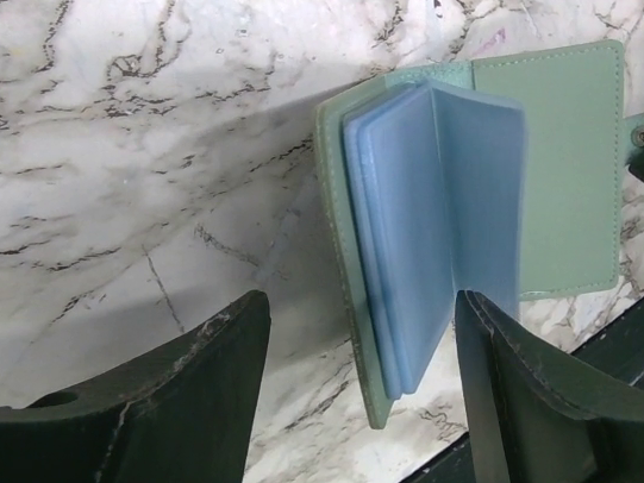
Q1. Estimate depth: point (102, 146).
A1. 5.7 in

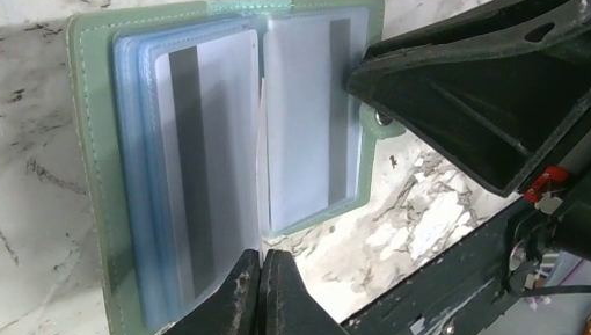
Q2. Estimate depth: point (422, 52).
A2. 7.6 in

